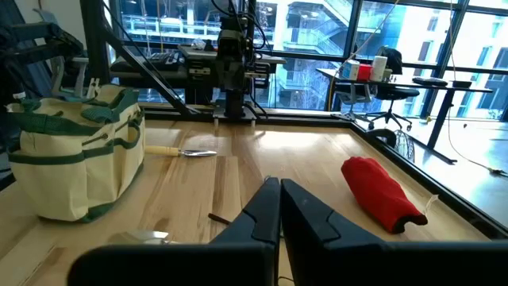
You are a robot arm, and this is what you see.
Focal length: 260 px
**Question:** If a strip of tape covers one side edge of the picture far enough to hide the wooden handle but not the red glove, which edge is it on: right or left?
**Answer:** left

**Question:** If x-coordinates increased from the right edge toward the left edge, would the wooden handle have a higher x-coordinate than the red glove?
**Answer:** yes

